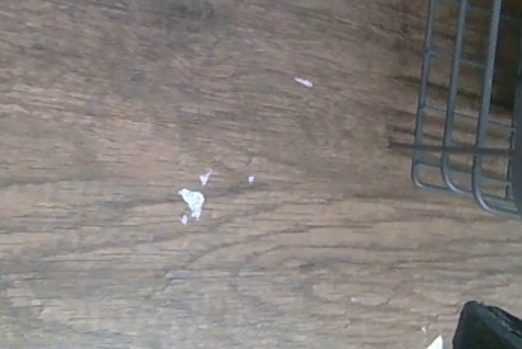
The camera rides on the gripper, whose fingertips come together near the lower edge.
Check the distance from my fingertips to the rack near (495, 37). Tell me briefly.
Estimated at 0.228 m.
